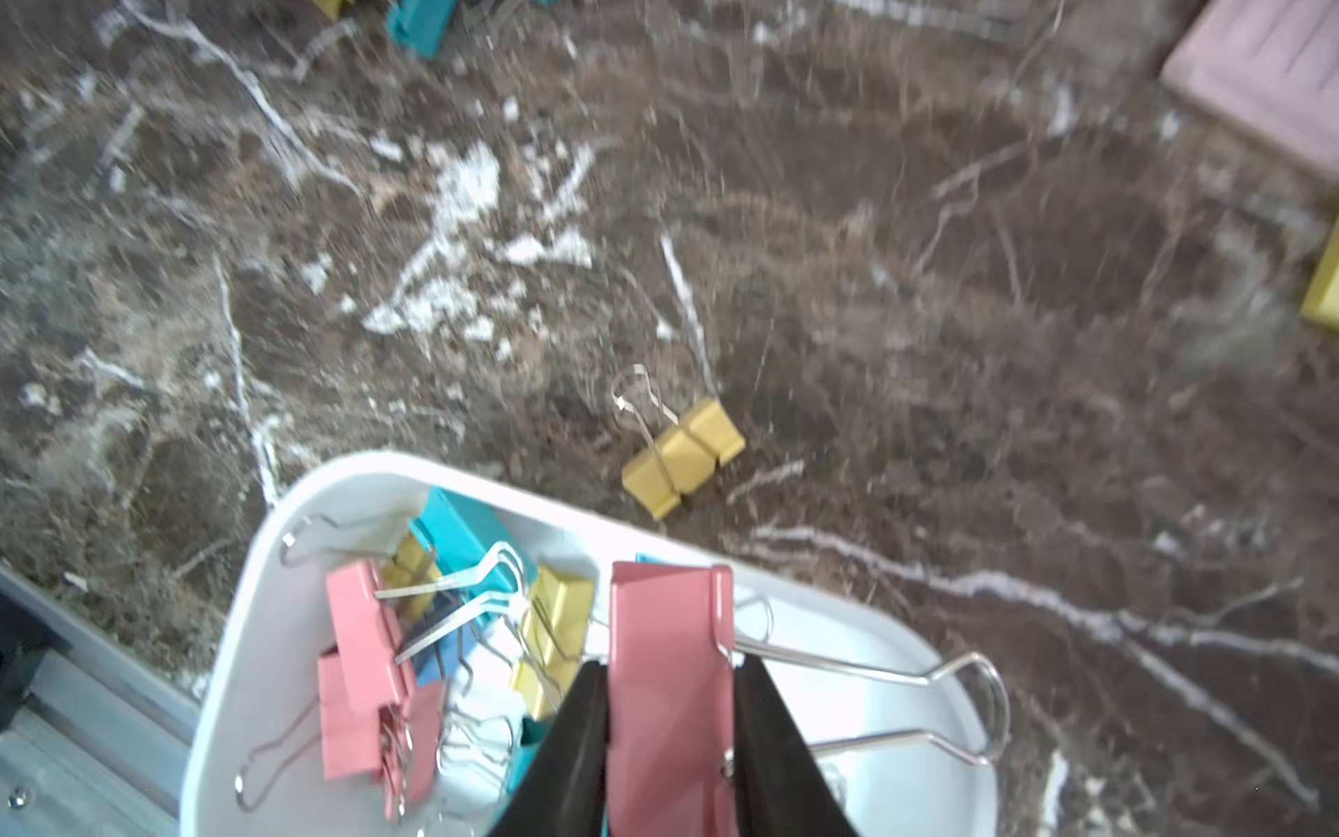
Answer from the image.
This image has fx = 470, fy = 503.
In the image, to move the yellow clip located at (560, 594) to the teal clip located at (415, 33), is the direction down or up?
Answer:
Up.
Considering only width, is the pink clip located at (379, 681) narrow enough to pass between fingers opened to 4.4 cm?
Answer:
Yes.
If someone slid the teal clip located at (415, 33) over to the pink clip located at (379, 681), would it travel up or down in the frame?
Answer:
Down.
